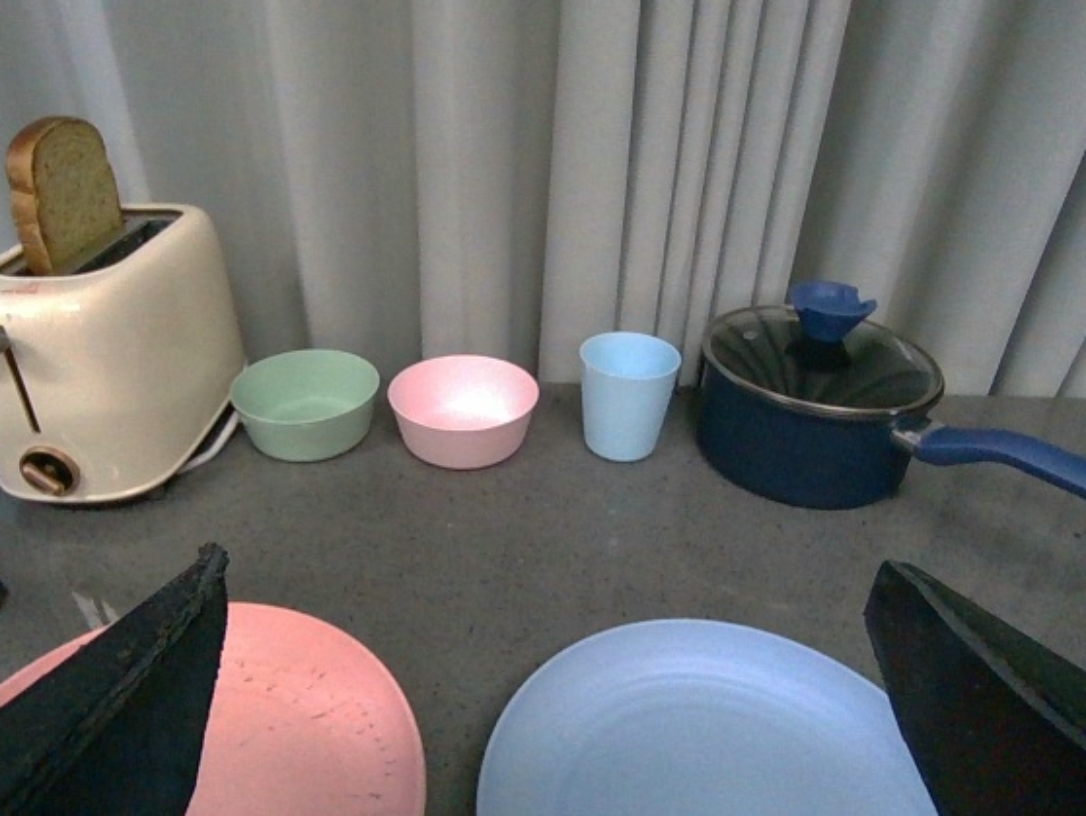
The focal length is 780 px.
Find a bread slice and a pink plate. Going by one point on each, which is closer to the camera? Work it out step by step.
Bread slice: at (63, 189), depth ~ 51.6 cm
Pink plate: at (310, 779), depth ~ 36.2 cm
Compare the depths: 36.2 < 51.6
Closer to the camera: pink plate
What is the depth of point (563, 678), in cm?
40.0
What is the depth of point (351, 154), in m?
0.625
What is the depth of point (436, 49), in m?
0.560
